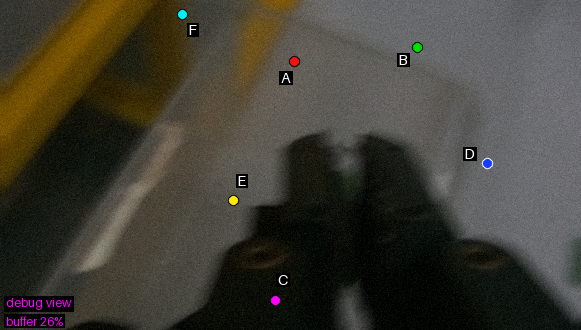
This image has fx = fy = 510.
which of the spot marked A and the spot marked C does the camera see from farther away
spot marked A
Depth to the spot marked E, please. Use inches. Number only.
9.0
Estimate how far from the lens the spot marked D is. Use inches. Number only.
10.1
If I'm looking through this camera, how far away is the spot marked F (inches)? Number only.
6.3
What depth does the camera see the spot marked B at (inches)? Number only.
11.5
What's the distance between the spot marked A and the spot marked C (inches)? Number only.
4.1
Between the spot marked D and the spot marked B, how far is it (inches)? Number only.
3.2
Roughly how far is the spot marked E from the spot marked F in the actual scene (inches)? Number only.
3.7
